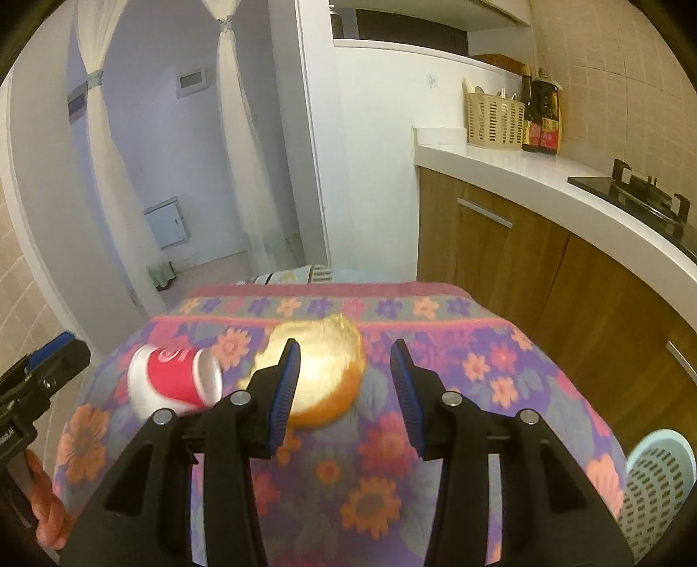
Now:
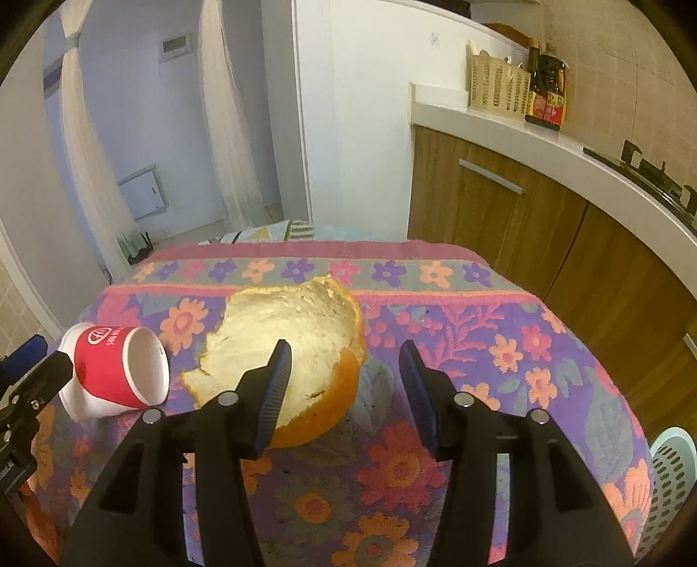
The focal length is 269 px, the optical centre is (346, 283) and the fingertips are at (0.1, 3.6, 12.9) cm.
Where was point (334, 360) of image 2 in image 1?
[343, 369]
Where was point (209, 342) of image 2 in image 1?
[257, 361]
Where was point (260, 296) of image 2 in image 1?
[294, 327]
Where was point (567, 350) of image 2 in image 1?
[531, 363]
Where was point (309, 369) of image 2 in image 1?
[326, 378]
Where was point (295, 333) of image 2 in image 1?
[318, 354]
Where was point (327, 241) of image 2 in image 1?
[342, 283]
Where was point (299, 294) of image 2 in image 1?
[322, 326]
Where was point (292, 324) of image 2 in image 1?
[316, 348]
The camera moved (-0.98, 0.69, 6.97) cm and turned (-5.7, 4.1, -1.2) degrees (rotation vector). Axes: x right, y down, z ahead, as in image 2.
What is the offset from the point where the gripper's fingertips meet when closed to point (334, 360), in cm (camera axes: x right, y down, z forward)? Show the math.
Same point in image 1: (343, 369)
Lens distortion: too large to triangulate
Depth ≈ 14.5 cm
Right of the camera ≈ -0.7 cm
Down from the camera ≈ 4.3 cm
Offset = (right, down, depth) - fingertips = (-0.7, 4.3, 14.5) - (0.1, 3.6, 12.9) = (-0.8, 0.7, 1.6) cm
Between the fingers? maybe
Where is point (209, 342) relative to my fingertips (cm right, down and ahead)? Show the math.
Same point in image 1: (257, 361)
Lens distortion: too large to triangulate
Depth ≈ 14.0 cm
Right of the camera ≈ -8.0 cm
Down from the camera ≈ 3.5 cm
Offset = (right, down, depth) - fingertips = (-8.0, 3.5, 14.0) - (0.1, 3.6, 12.9) = (-8.1, -0.1, 1.1) cm
Between the fingers? no
